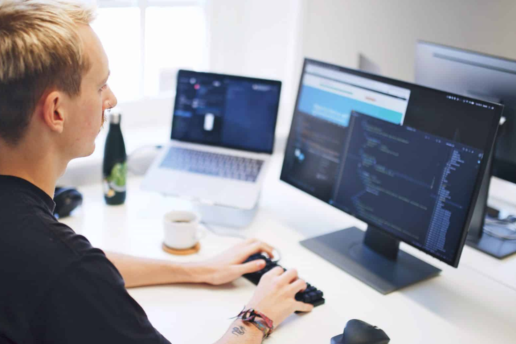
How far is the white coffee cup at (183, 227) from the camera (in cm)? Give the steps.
Edge pixels: (180, 210), (180, 249)
Actual span: about 10.5 cm
Span in the image = 249 - 210 = 39 px
Focal length: about 580 px
Distance from the camera = focal length * actual span / span in the image = 580 * 10.5 / 39 = 156.2 cm
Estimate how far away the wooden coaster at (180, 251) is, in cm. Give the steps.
Edge pixels: (162, 249), (200, 248)
Actual span: about 10.1 cm
Span in the image = sqrt((200 - 162)^2 + (249 - 248)^2) = 38 px
Distance from the camera = focal length * actual span / span in the image = 580 * 10.1 / 38 = 154.2 cm
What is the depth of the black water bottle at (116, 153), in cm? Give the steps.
Edge pixels: (114, 112), (114, 205)
Actual span: about 28.5 cm
Span in the image = 205 - 112 = 93 px
Distance from the camera = focal length * actual span / span in the image = 580 * 28.5 / 93 = 177.7 cm
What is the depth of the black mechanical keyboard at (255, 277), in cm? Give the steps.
Edge pixels: (243, 262), (324, 300)
Actual span: about 20.9 cm
Span in the image = sqrt((324 - 243)^2 + (300 - 262)^2) = 89 px
Distance from the camera = focal length * actual span / span in the image = 580 * 20.9 / 89 = 136.2 cm
